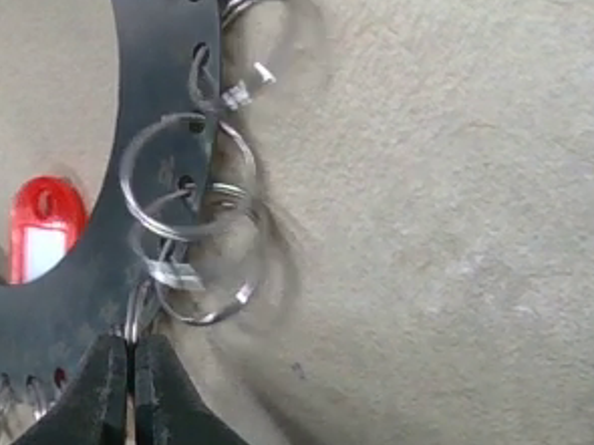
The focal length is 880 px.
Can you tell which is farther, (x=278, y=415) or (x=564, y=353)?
(x=278, y=415)

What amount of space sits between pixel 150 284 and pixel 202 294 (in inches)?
0.42

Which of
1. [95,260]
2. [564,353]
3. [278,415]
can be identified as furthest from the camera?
[95,260]

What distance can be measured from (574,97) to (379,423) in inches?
2.13

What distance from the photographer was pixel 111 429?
98 mm

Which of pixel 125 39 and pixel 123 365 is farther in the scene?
pixel 125 39

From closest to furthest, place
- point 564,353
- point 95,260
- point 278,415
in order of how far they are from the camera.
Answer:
point 564,353 → point 278,415 → point 95,260

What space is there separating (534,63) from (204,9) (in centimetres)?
5.9

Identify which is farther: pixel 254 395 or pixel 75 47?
pixel 75 47

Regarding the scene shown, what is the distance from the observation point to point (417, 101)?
129mm

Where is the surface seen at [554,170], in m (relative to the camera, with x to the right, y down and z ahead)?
(0.031, -0.006, 0.116)

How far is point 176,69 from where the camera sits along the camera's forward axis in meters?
0.16

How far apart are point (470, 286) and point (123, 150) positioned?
0.07 metres

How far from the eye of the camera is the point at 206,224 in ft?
0.50

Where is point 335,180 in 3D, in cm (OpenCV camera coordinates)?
(0.5, -0.6, 13.9)

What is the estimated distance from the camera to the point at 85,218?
0.18 metres

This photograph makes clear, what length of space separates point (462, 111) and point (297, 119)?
3.0cm

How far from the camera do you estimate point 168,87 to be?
157mm

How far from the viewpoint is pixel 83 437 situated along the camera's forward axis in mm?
93

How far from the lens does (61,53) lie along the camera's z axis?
18.7cm

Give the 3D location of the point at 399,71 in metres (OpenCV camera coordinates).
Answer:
(0.014, -0.021, 0.131)

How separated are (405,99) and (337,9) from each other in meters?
0.02

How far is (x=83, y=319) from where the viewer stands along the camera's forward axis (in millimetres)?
175
